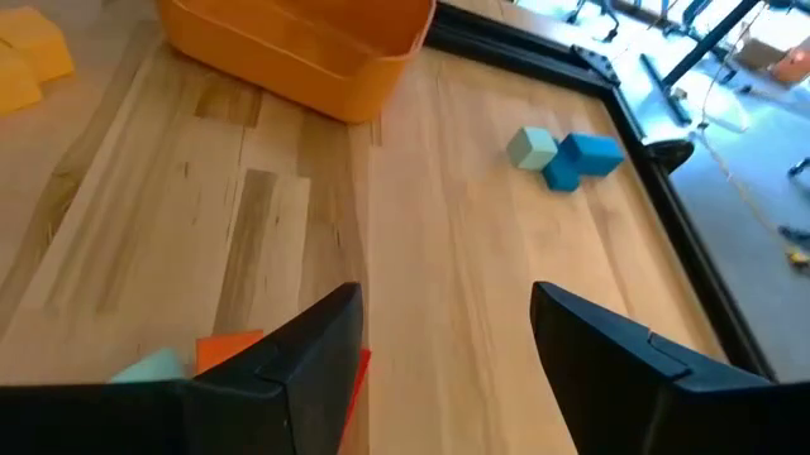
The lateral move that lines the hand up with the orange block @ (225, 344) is 10 centimeters left.
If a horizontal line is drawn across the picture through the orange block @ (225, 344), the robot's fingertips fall above it.
